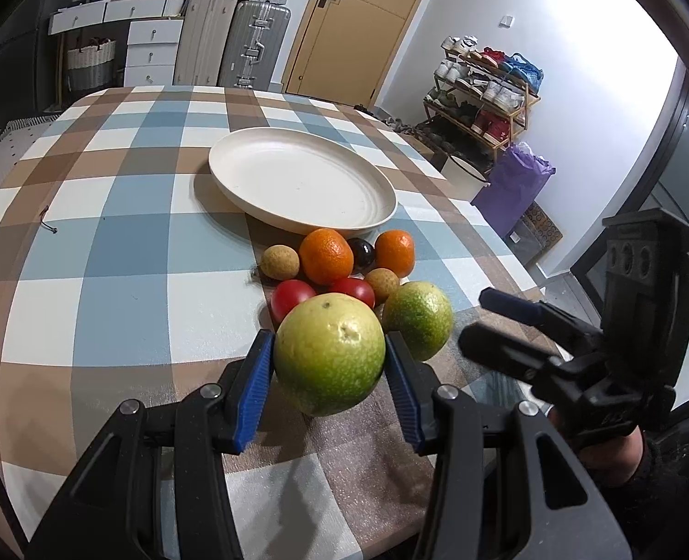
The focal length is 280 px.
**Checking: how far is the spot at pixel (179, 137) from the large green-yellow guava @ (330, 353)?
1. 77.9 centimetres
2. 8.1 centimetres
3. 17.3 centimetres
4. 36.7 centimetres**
4

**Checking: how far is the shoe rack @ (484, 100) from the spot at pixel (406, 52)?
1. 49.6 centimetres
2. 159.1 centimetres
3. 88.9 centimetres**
2

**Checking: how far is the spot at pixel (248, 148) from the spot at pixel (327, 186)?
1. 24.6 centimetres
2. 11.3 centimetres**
2

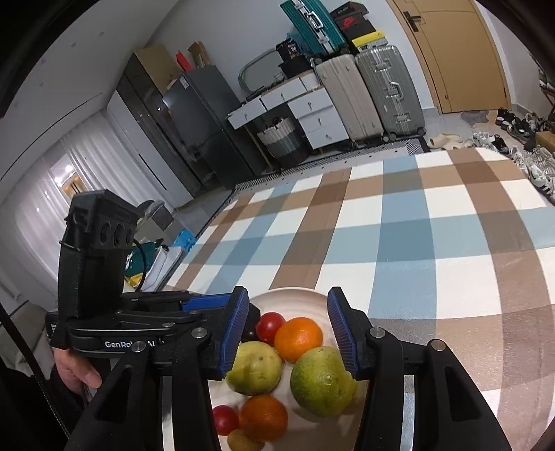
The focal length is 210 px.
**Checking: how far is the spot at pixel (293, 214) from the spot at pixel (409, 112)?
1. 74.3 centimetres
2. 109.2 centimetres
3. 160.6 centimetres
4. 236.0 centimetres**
3

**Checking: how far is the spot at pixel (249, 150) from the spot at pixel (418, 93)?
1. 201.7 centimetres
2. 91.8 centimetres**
1

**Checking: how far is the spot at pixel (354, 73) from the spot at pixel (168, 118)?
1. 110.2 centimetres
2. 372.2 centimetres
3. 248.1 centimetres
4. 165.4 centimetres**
3

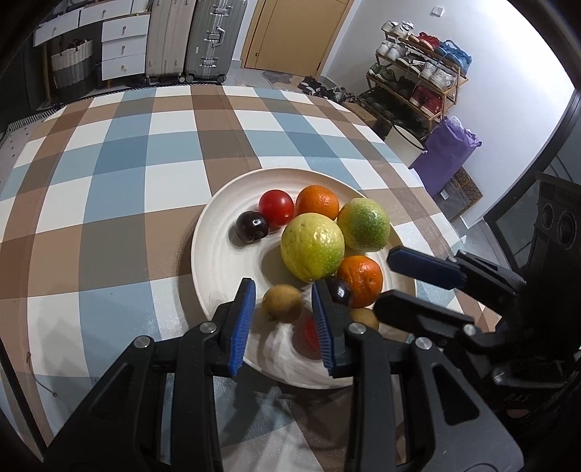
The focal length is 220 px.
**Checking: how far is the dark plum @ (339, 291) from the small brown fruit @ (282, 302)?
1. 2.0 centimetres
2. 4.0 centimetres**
2

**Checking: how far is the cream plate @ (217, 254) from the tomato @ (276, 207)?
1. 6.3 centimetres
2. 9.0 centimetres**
1

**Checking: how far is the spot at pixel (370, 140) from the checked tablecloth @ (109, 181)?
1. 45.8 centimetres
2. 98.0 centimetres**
1

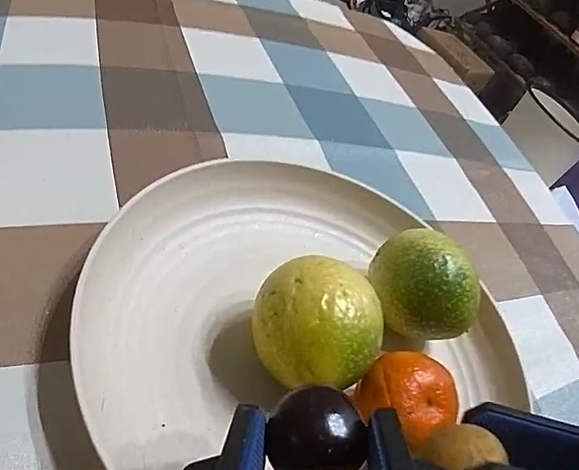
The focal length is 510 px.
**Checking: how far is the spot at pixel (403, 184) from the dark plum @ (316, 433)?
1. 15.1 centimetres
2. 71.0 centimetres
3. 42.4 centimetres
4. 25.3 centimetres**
4

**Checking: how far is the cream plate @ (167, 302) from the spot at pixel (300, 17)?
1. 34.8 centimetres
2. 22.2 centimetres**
1

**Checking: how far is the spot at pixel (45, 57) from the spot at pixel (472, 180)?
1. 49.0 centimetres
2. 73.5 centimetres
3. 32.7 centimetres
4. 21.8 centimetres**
3

